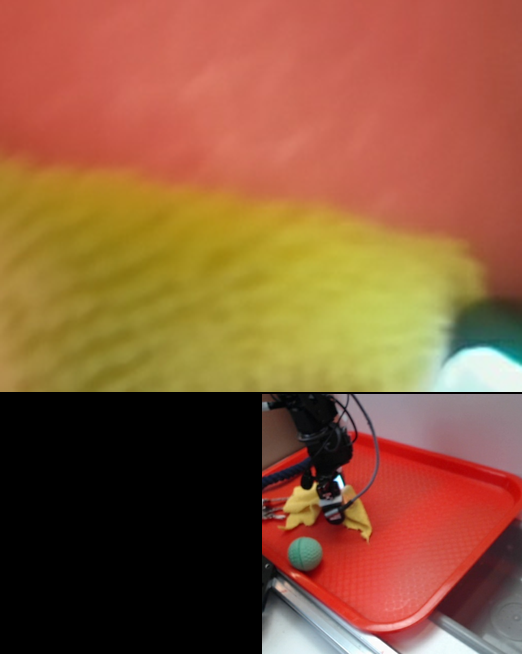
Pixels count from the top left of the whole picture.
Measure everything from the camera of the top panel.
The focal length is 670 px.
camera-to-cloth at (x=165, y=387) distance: 8.0 centimetres
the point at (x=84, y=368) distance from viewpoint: 7.9 centimetres
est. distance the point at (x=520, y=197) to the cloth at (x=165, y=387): 5.3 centimetres
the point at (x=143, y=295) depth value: 8.1 centimetres
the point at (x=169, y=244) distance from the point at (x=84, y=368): 1.8 centimetres
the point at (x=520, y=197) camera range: 9.3 centimetres
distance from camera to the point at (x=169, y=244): 8.2 centimetres
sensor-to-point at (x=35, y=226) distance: 8.0 centimetres
